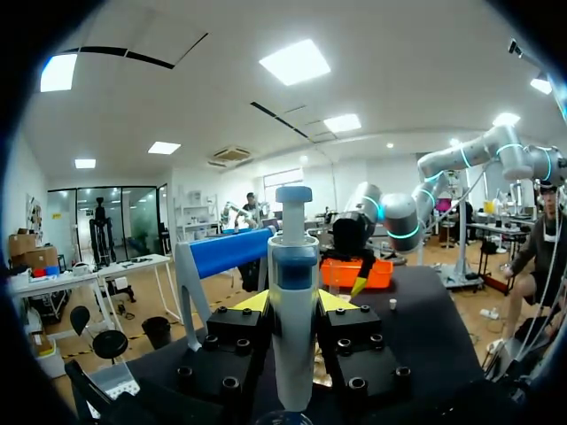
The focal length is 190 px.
the spot at pixel x=344, y=159 or the pipette at x=292, y=323 farther away:
The spot at pixel x=344, y=159
est. distance the spot at pixel x=182, y=282 to the pipette at x=292, y=323:
0.29 metres
distance the spot at pixel x=358, y=158 to the spot at pixel x=205, y=315:
5.66 metres
the spot at pixel x=205, y=315 depth (from camera):
0.27 metres
the spot at pixel x=310, y=207 vs the spot at pixel x=243, y=86 depth delta:
4.05 metres
